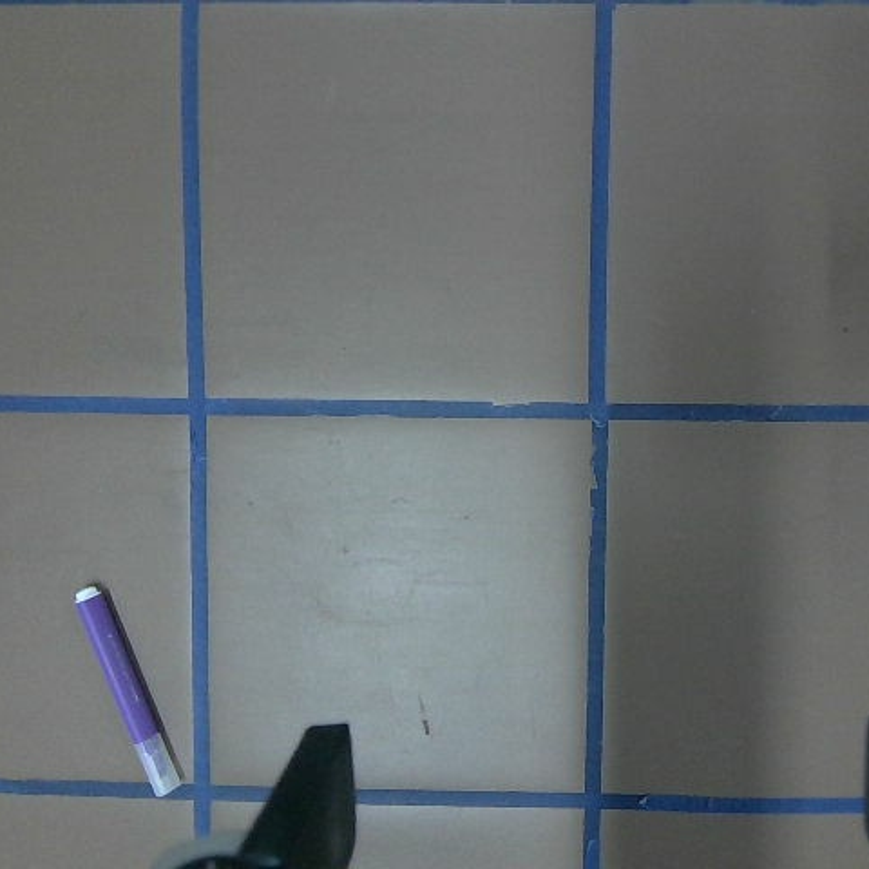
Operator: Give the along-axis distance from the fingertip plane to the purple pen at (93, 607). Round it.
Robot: 34 centimetres along the approach axis.
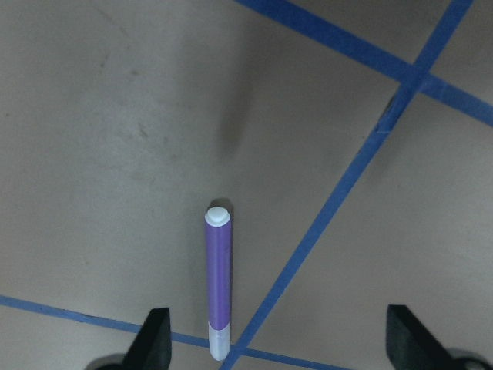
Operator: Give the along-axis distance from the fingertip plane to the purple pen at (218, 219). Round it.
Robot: 5 centimetres along the approach axis.
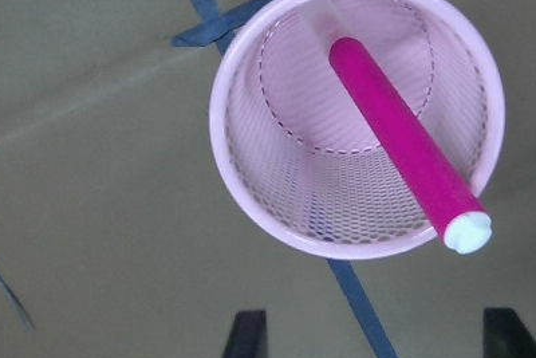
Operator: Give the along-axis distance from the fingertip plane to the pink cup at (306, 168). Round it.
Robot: 10 centimetres along the approach axis.
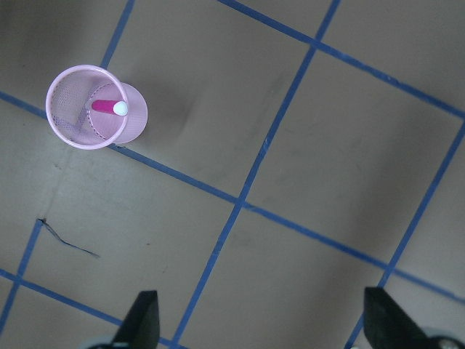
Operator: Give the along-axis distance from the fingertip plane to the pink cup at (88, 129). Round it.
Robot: 30 centimetres along the approach axis.
